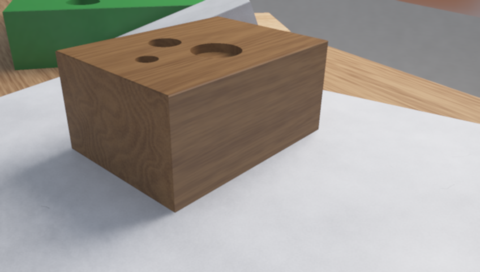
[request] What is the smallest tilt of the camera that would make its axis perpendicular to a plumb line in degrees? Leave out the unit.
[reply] 27
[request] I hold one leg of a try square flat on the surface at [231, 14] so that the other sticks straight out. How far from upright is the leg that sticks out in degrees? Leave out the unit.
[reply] 90
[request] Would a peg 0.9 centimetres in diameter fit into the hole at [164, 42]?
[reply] yes
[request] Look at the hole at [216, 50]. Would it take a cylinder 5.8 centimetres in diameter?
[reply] no
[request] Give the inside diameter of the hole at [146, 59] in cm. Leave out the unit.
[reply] 1.2
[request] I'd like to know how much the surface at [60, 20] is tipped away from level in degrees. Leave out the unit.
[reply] 90
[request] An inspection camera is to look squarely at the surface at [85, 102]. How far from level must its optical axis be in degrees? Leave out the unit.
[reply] 0
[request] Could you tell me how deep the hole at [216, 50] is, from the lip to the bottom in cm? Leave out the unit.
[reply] 0.5
